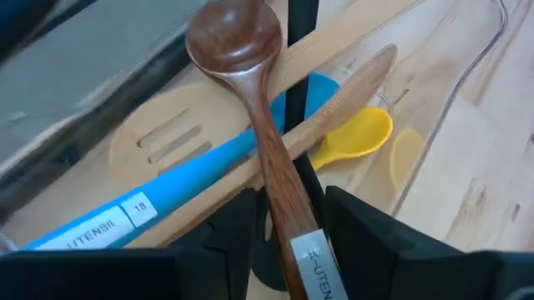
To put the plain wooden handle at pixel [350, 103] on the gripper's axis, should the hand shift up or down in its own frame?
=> up
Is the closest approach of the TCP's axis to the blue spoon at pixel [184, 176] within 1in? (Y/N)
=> N
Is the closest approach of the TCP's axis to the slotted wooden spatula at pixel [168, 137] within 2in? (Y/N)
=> N
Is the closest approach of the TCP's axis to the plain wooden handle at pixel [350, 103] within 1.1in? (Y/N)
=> N
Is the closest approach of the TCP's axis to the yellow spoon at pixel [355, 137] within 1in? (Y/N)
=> N
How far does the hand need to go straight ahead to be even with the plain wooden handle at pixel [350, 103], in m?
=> about 0.074m
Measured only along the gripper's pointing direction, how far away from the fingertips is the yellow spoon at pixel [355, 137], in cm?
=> about 11.6cm
